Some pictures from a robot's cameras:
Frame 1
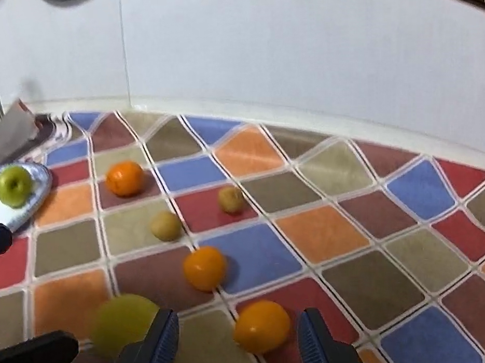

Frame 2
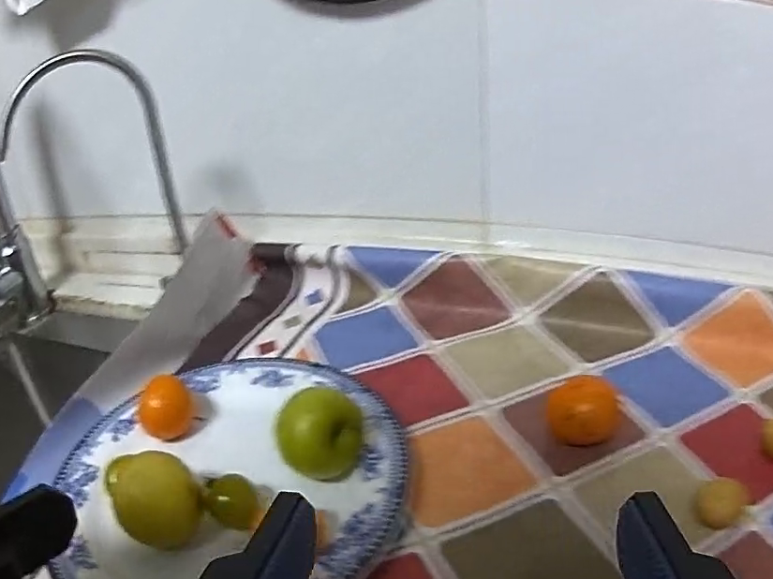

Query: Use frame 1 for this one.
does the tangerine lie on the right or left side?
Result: Left
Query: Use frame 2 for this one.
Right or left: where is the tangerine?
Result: Right
